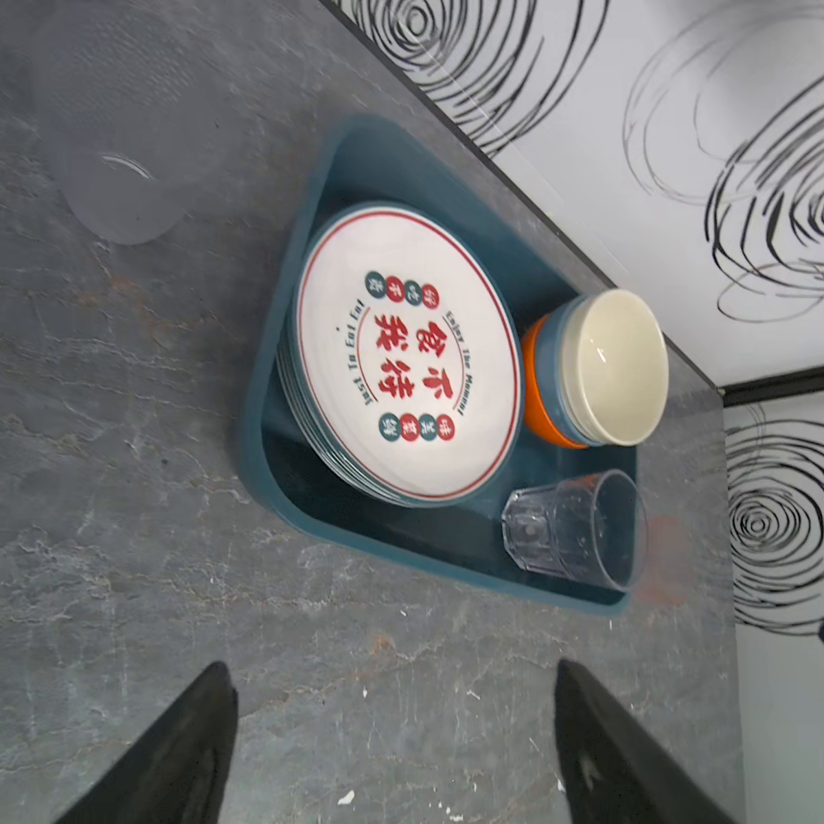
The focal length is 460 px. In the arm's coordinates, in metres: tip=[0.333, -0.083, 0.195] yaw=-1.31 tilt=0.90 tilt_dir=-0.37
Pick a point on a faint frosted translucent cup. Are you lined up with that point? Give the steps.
Faint frosted translucent cup: at (128, 193)
Spot straight below the gripper: (174, 593)
Offset right in the picture ≈ -0.044 m
Offset up in the picture ≈ 0.204 m
Picture right, in the arm's axes = (cos(yaw), sin(yaw)) = (cos(-1.31), sin(-1.31)) = (0.258, -0.966)
Picture up, in the arm's axes = (-sin(yaw), cos(yaw)) = (0.966, 0.258)
Move = offset right × picture right + offset up × picture up = -0.044 × (0.258, -0.966) + 0.204 × (0.966, 0.258) = (0.186, 0.095) m
Goal = tip + move = (0.333, -0.083) + (0.186, 0.095) = (0.519, 0.012) m
Distance to move = √(0.186² + 0.095²) = 0.209 m
Lined up (within 0.02 m)? 0.209 ≥ 0.02, so no
